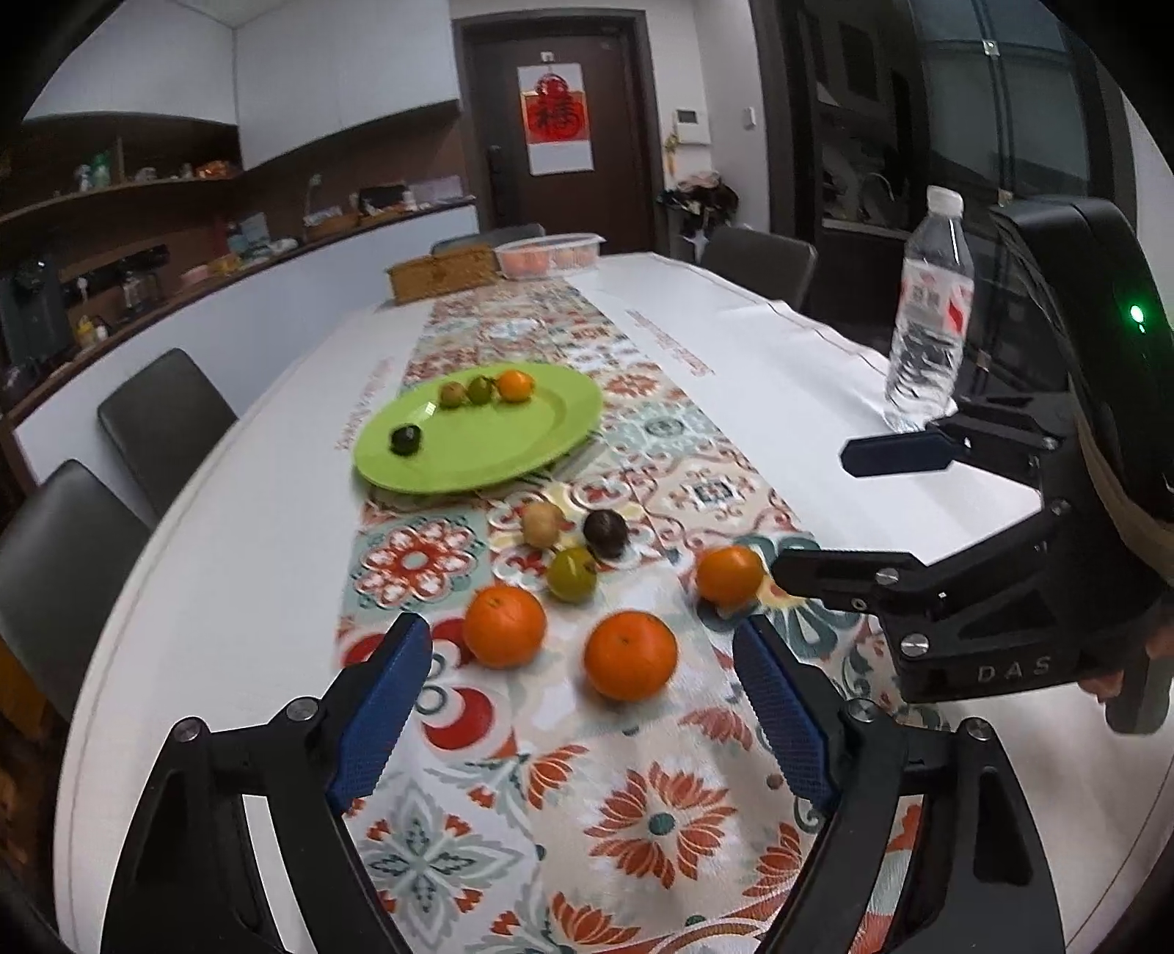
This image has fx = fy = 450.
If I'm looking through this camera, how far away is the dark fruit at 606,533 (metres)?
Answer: 0.249 meters, roughly.
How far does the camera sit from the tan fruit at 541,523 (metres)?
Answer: Around 0.254 meters.
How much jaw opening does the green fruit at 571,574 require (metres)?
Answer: Probably around 0.027 meters.
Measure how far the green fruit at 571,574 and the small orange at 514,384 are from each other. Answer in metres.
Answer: roughly 0.236 meters
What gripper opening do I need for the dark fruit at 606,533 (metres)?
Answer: roughly 0.026 meters
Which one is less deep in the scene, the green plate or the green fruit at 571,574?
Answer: That would be the green fruit.
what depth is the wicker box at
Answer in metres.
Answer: Close to 0.926 meters.
